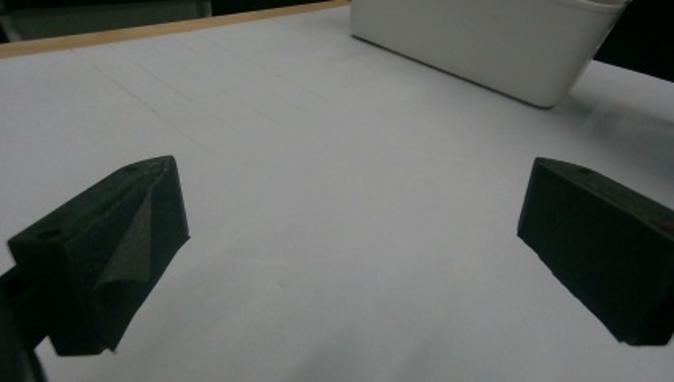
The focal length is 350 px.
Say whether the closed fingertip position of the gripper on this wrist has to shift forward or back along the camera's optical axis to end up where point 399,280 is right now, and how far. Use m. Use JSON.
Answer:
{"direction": "forward", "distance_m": 0.060}

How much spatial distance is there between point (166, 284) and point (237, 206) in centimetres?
5.6

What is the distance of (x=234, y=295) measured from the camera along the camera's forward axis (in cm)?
15.2

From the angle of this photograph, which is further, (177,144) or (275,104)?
(275,104)

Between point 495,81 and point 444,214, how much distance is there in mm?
213

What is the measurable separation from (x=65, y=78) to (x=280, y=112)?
0.18m

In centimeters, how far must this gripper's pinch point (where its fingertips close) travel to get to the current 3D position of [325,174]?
11.8

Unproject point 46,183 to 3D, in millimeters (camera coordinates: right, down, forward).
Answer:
(-161, -4, 190)

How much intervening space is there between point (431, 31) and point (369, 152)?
19.9 cm

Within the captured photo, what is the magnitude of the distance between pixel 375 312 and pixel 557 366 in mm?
78

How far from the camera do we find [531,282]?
0.18m

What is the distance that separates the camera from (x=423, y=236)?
19.2 centimetres

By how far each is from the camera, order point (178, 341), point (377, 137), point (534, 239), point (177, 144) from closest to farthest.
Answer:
point (534, 239) < point (178, 341) < point (177, 144) < point (377, 137)

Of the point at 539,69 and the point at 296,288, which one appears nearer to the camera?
the point at 296,288

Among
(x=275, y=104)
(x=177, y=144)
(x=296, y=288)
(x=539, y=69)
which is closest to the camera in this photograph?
(x=296, y=288)

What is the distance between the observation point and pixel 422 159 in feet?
0.82

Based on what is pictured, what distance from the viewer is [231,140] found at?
0.791ft

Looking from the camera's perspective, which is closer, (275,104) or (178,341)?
(178,341)

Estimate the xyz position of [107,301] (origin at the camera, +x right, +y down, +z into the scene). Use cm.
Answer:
(-4.1, 1.9, 6.1)

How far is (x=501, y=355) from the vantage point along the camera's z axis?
14.4 cm

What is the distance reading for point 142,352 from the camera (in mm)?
129

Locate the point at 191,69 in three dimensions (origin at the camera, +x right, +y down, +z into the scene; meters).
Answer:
(-0.137, -0.115, 0.323)

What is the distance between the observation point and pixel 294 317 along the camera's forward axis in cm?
14.7

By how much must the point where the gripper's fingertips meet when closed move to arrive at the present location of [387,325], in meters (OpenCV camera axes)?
(0.017, 0.063, 0.041)

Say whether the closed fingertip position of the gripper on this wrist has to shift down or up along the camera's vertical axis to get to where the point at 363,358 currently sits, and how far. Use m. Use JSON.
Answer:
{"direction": "down", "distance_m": 0.071}

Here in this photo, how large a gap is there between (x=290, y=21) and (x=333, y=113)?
0.27 meters

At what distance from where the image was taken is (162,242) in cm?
7.8
